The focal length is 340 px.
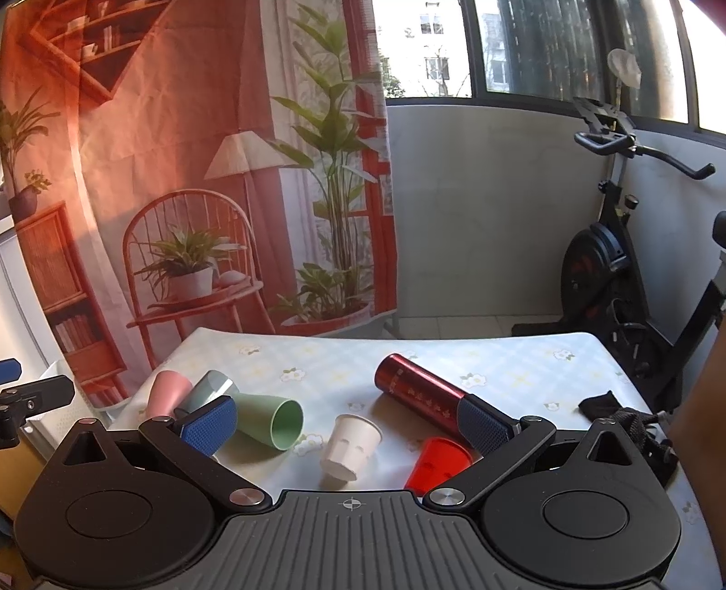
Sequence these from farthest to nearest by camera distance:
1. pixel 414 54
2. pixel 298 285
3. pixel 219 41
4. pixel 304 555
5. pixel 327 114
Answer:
pixel 414 54
pixel 298 285
pixel 327 114
pixel 219 41
pixel 304 555

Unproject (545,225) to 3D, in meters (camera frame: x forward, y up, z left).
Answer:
(1.345, 0.321, -0.818)

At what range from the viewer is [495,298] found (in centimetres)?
153.1

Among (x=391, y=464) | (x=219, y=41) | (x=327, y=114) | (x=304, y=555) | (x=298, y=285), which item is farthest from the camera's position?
(x=298, y=285)

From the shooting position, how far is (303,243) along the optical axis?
41.63 inches

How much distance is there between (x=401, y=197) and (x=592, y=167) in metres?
0.90

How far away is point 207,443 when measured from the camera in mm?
100

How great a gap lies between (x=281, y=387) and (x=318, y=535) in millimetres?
521

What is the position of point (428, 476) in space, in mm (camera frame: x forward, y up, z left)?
(318, -189, -71)

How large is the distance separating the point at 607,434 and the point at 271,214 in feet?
3.30

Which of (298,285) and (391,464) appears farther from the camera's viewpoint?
(298,285)

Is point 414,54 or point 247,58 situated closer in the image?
point 247,58

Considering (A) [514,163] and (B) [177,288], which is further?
(A) [514,163]

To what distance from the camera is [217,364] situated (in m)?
0.60

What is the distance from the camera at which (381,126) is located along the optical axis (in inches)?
40.22

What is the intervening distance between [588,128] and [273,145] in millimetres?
1299

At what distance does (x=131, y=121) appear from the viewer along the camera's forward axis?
2.184 ft

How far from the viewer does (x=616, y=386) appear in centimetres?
44.9

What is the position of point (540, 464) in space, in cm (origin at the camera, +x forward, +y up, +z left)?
(7.5, -4.5, -4.9)

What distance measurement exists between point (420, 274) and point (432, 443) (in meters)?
1.20

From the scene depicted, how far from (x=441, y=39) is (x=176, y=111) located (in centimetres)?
114.9

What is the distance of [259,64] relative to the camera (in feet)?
2.54

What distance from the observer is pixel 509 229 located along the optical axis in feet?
4.54
